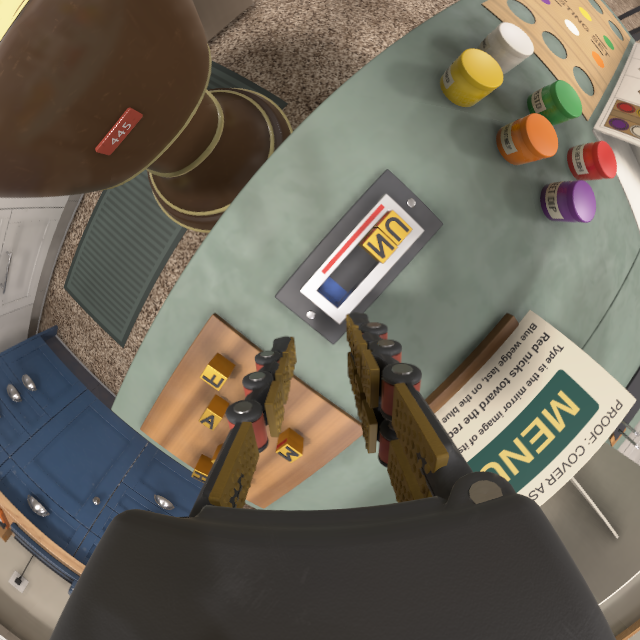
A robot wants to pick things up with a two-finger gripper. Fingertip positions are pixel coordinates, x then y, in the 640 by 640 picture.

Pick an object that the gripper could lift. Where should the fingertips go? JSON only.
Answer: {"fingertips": [[441, 58], [492, 105]]}

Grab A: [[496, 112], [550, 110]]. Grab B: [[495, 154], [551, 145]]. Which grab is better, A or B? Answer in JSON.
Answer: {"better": "B", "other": "slips"}

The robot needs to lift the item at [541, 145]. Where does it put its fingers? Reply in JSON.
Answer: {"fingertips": [[507, 112], [536, 171]]}

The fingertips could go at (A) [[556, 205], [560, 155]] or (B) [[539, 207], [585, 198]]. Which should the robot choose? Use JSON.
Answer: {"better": "B", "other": "finger_hits_object"}

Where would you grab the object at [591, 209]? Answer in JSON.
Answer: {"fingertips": [[559, 172], [567, 231]]}

